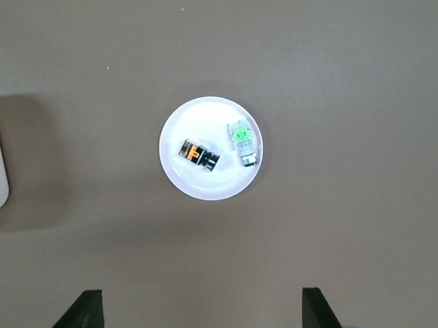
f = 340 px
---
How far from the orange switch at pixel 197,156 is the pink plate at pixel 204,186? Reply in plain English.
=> I get 2.7 in.
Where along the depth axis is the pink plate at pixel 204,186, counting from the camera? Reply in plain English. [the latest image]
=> It's about 24.7 in away.
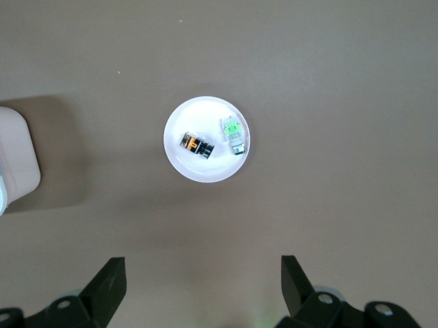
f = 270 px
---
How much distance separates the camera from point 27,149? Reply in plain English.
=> I'd estimate 22.3 in.
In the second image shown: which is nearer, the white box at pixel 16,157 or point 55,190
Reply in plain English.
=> That's the white box at pixel 16,157.
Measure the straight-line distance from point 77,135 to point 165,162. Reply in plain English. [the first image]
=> 6.9 in or so.
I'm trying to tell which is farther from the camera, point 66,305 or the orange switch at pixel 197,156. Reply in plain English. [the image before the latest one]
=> I'd go with point 66,305.
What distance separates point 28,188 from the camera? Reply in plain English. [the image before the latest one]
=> About 25.6 in from the camera.
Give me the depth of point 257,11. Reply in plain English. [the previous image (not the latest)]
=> Looks like 23.0 in.
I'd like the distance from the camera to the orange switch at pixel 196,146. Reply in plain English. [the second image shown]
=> Maybe 21.6 in.
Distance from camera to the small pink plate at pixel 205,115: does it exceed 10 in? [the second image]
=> Yes.
